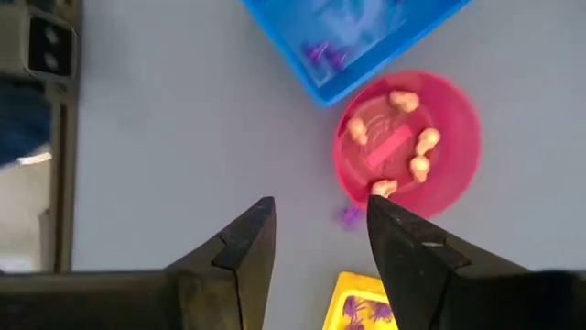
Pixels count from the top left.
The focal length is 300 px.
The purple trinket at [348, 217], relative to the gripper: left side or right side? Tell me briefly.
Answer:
To line up with the purple trinket at [348, 217], the gripper must shift right.
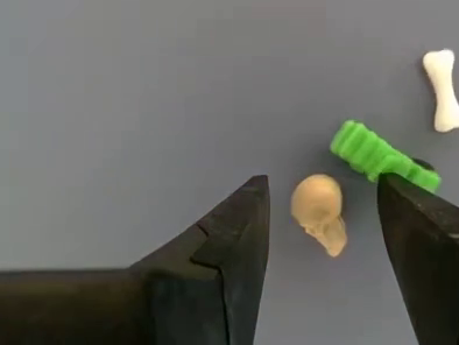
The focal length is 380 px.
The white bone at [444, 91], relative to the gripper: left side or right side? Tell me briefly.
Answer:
To line up with the white bone at [444, 91], the gripper must shift right.
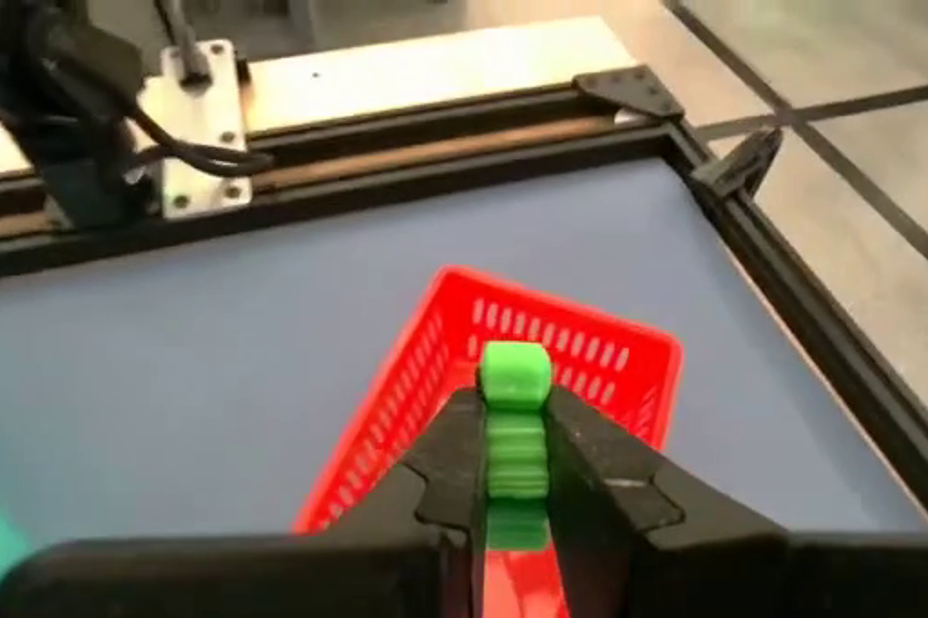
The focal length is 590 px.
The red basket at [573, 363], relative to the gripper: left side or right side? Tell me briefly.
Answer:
To line up with the red basket at [573, 363], the gripper must shift right.
